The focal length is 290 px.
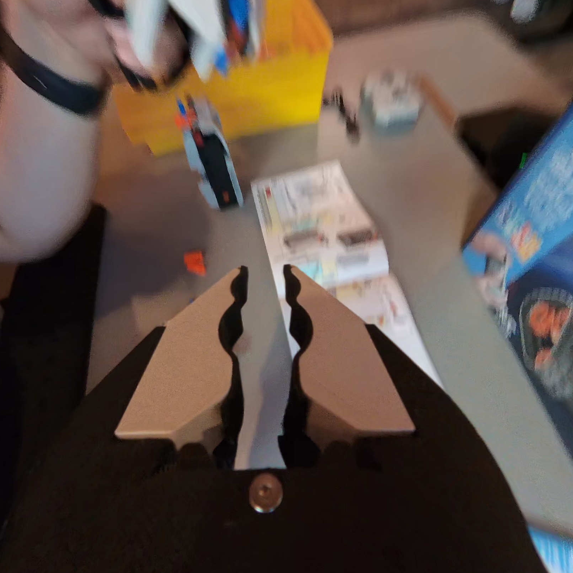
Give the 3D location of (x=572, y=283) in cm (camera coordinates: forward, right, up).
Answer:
(20.5, 19.2, 0.2)

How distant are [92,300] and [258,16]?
327 millimetres

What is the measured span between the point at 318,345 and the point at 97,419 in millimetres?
60

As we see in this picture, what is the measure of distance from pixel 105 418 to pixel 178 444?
1.9 centimetres

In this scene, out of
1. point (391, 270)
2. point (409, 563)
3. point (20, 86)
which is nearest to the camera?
point (409, 563)

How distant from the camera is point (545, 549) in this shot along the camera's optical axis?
20.7 centimetres

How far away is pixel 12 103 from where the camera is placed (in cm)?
20.9

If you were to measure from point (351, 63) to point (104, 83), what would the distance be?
463 mm

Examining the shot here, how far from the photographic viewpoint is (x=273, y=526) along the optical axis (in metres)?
0.045

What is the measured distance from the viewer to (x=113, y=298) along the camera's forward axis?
1.076ft

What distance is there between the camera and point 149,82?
191mm

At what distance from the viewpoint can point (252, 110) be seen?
16.39 inches

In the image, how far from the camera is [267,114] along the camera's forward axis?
42.9cm

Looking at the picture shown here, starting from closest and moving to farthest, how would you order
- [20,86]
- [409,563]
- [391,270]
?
[409,563]
[20,86]
[391,270]

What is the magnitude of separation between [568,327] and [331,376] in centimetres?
23.2

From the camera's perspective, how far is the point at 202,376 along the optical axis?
0.246 ft

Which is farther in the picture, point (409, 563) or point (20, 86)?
point (20, 86)

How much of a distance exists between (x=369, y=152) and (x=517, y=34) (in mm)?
2282

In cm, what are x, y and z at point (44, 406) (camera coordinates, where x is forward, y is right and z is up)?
(25.5, -23.0, -11.4)

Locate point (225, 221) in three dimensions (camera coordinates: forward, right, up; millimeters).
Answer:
(371, -80, 84)

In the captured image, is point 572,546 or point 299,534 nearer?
point 299,534

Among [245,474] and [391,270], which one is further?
[391,270]

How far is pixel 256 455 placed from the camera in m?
0.246
